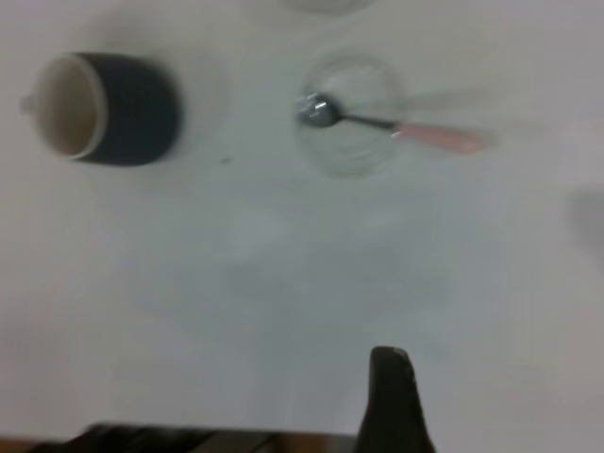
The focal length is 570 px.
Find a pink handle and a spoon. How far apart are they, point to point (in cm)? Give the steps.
Pink handle: at (460, 142), depth ≈ 40.1 cm
Spoon: at (319, 110), depth ≈ 44.4 cm
Difference in the image plane ≈ 10.1 cm
Depth difference = 44.4 - 40.1 = 4.3 cm
Distance = √(difference in the image plane² + depth difference²) = √(10.1² + 4.3²) = 11.0 cm
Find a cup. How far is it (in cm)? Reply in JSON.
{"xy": [106, 109], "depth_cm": 42.4}
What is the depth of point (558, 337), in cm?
38.8
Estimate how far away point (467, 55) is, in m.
0.393
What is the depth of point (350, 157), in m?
0.438
